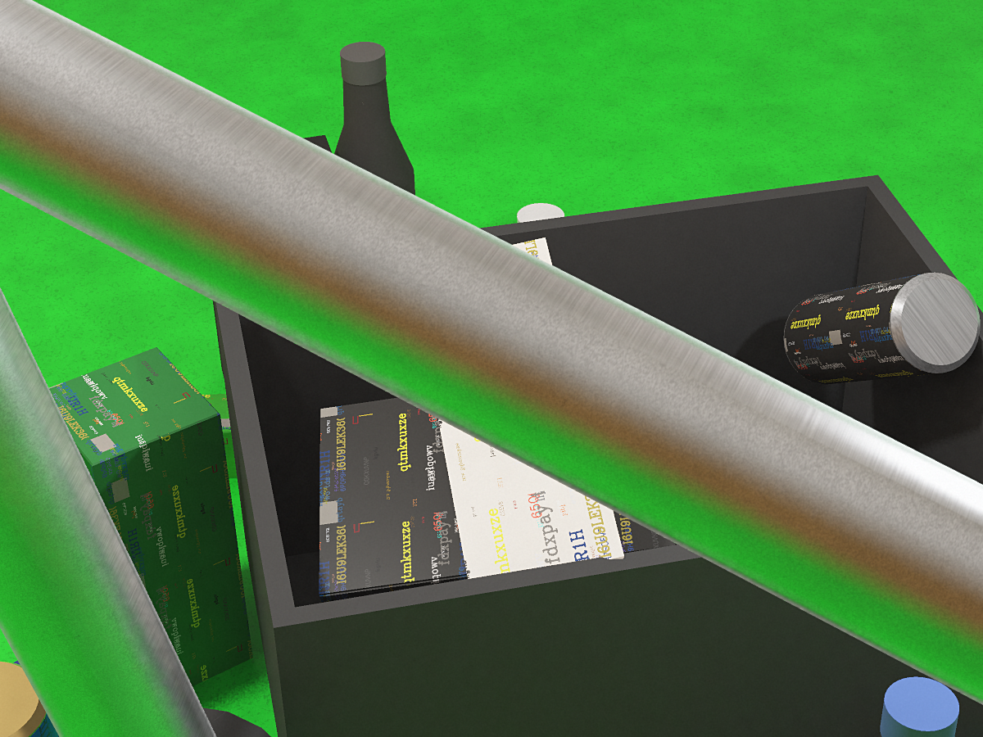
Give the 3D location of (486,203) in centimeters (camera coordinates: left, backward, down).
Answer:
(0.4, -152.8, -13.4)

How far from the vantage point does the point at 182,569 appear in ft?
3.433

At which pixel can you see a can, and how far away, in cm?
(883,330), 98.2 cm

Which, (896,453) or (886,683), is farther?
(886,683)

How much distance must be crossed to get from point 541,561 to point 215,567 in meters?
0.271

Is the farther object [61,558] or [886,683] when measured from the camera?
[886,683]

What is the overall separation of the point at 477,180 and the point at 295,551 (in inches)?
18.74

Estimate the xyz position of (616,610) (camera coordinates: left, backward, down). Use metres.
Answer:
(-0.057, -0.862, 0.111)

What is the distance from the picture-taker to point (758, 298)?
114.5 centimetres

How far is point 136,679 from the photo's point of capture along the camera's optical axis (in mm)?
724

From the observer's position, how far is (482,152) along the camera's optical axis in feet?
5.231

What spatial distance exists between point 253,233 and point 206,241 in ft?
0.049

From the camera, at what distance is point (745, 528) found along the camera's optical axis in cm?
51.8

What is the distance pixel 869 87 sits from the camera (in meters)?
1.674

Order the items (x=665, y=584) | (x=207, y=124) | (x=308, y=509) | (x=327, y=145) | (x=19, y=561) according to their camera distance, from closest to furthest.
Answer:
(x=207, y=124), (x=19, y=561), (x=665, y=584), (x=308, y=509), (x=327, y=145)

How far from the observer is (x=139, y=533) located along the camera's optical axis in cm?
101.5

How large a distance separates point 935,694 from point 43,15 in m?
0.447

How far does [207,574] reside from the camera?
106.0 centimetres
